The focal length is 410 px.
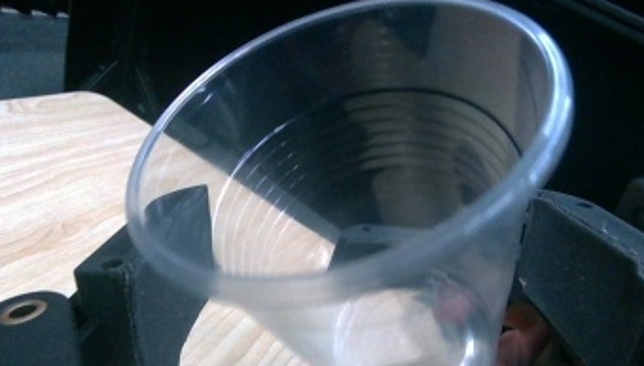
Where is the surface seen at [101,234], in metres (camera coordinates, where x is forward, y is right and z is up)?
(0.335, -0.179, -0.042)

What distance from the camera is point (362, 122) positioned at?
0.436 ft

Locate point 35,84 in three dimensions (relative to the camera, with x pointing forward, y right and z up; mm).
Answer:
(1583, -1087, 372)

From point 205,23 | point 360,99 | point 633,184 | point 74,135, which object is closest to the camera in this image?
point 360,99

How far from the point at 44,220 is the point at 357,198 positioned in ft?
0.952

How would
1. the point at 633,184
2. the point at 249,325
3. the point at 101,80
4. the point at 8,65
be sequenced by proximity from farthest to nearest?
1. the point at 8,65
2. the point at 101,80
3. the point at 249,325
4. the point at 633,184

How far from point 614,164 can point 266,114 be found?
2.877 ft

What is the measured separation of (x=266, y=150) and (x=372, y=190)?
0.141 ft

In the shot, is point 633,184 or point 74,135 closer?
point 633,184

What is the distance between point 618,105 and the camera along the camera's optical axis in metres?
0.758

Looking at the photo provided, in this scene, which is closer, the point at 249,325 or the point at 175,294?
the point at 175,294

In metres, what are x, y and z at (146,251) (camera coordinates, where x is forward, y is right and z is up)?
(0.073, -0.031, -0.012)

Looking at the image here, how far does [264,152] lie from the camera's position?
0.424 feet

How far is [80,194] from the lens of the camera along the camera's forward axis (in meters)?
0.364

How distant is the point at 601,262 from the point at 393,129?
73 millimetres

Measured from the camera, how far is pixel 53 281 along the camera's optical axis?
11.17 inches

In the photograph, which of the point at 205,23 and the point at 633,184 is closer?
the point at 633,184

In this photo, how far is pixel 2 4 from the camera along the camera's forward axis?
1.931 meters

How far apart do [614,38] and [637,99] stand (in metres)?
0.118

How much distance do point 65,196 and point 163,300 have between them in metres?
0.337

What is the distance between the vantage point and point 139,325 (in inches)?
2.75

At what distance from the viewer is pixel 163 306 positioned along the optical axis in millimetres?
77

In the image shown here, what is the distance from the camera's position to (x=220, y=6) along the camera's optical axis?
115.3 centimetres
